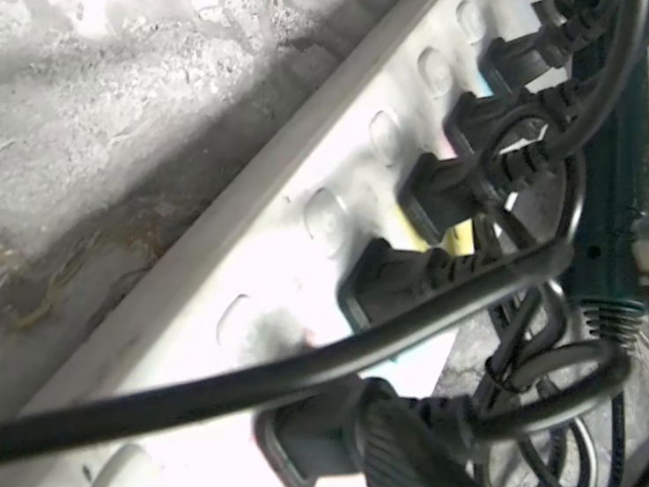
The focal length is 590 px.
### distance from camera to pixel (418, 247), in metres?
0.201

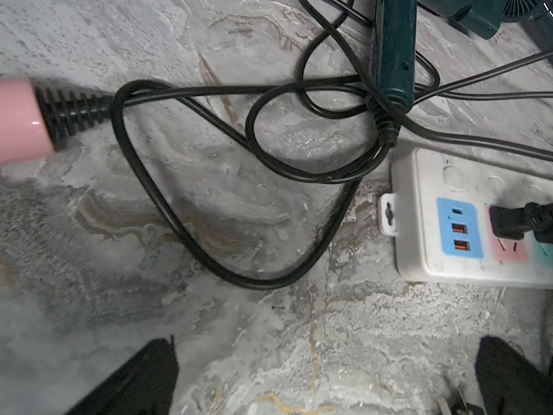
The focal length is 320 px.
### distance from camera to pixel (515, 108), in metres?
0.284

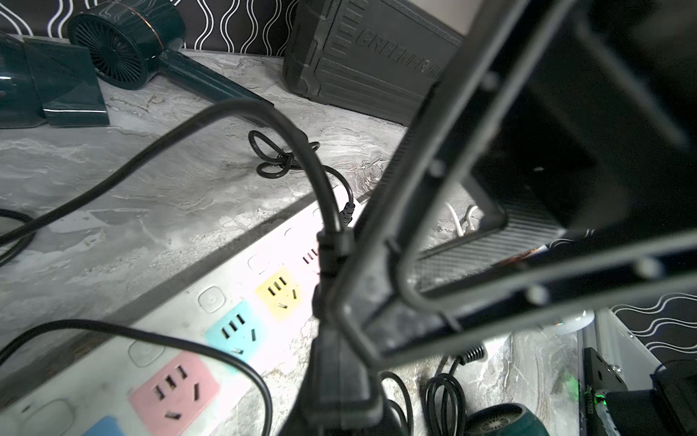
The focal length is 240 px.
### distance from camera to pixel (206, 316), in metres?
0.170

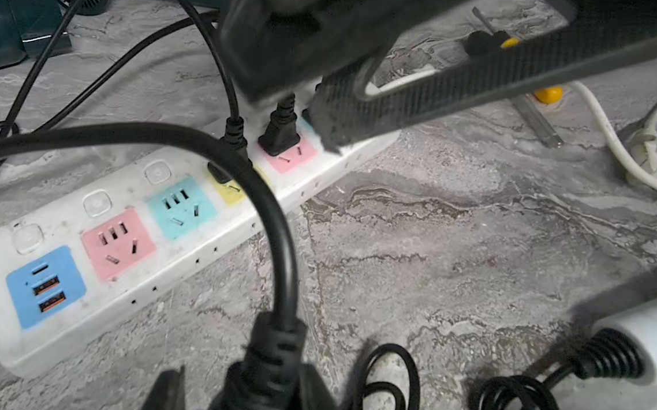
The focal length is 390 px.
### distance from camera to pixel (451, 177), in metres?
0.327

